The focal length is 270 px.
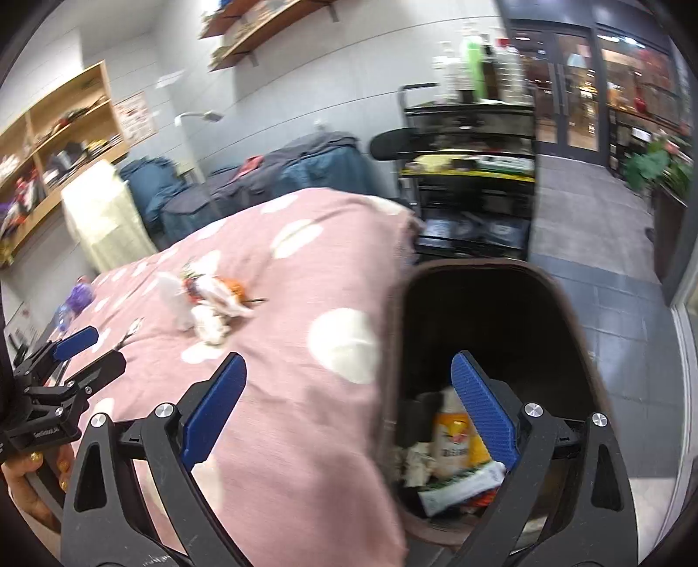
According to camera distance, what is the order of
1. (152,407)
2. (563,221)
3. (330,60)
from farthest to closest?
(563,221) > (330,60) > (152,407)

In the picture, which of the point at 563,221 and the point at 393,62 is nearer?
the point at 393,62

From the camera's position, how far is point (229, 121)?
5.633 feet

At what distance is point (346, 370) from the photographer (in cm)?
19.6

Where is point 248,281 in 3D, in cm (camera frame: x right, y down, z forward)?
(-14.5, -0.2, 36.3)

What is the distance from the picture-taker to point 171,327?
13.04 inches

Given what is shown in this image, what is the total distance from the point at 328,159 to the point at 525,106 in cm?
78.1

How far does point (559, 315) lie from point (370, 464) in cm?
25.4

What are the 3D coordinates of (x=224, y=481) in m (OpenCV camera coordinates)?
(-0.077, 0.123, 0.118)

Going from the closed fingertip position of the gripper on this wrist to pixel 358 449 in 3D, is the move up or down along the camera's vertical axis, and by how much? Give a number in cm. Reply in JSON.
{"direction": "down", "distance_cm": 6.7}

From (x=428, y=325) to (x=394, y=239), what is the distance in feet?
0.459

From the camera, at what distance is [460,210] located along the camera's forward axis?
0.734m

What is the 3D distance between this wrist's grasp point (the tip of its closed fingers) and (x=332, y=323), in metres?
0.097

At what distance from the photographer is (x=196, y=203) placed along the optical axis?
1289mm

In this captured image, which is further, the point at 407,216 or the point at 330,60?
the point at 330,60

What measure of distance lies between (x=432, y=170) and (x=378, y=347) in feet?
1.561

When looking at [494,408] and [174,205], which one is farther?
[174,205]

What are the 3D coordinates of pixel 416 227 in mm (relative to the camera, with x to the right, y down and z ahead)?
(125, -103, 485)

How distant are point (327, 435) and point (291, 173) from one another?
3.043ft

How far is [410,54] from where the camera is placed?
2.656 ft

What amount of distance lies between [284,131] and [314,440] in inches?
69.92

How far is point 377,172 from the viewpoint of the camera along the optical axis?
132.7cm

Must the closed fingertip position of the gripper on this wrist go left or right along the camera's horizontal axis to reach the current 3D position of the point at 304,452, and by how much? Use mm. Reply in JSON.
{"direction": "left", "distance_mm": 28}

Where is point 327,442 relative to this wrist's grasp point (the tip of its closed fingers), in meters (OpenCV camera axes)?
(-0.014, 0.057, 0.007)

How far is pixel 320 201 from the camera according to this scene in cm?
43.7

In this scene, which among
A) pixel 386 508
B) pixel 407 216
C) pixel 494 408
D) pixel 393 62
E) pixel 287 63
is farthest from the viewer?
pixel 287 63

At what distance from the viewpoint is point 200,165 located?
243.8 centimetres
